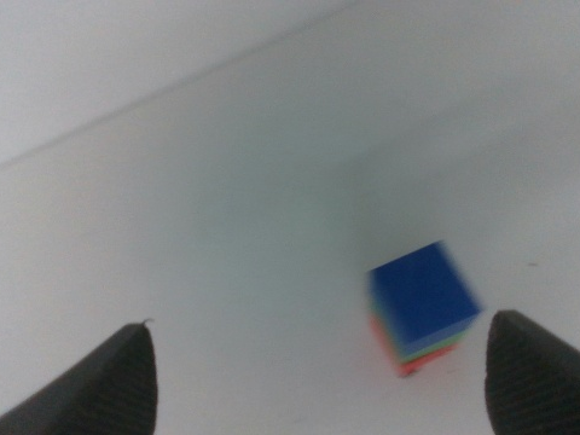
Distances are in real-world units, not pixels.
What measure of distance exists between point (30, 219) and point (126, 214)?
0.10 meters

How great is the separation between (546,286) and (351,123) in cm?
23.8

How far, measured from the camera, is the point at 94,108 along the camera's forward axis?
1.820 ft

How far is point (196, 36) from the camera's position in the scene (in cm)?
53.6

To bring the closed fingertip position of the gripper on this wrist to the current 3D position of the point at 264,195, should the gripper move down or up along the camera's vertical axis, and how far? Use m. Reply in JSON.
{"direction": "up", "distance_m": 0.053}

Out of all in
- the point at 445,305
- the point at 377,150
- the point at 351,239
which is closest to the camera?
the point at 445,305

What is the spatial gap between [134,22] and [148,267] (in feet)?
0.72

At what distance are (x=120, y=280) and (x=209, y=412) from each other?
14.8 cm

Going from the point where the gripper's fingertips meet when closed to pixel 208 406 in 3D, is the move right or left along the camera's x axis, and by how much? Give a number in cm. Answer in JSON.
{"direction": "left", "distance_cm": 7.5}

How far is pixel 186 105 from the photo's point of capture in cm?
58.0

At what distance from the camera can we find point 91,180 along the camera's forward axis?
556mm

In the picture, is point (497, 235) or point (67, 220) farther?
point (67, 220)

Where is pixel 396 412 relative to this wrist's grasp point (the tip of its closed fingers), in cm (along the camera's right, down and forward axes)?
(8.0, 12.7, 32.3)

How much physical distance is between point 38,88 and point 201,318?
0.26 m

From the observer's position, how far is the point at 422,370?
453 millimetres

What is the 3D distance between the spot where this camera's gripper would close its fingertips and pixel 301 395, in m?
0.36

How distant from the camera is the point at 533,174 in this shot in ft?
1.68

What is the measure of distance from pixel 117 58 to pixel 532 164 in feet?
1.32

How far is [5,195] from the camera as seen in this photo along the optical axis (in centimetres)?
56.0

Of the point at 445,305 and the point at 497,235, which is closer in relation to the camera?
the point at 445,305

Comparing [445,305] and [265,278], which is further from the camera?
[265,278]

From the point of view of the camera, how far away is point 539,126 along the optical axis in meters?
0.53

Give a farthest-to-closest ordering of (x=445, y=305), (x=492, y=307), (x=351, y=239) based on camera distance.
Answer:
(x=351, y=239) → (x=492, y=307) → (x=445, y=305)

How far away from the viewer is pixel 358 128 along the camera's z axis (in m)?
0.55

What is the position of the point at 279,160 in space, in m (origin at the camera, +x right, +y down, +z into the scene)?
(-0.010, -0.057, 0.546)

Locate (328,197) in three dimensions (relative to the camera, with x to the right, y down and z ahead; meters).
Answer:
(0.037, -0.019, 0.524)

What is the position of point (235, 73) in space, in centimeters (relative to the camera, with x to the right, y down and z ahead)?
(-5.9, -15.5, 59.0)
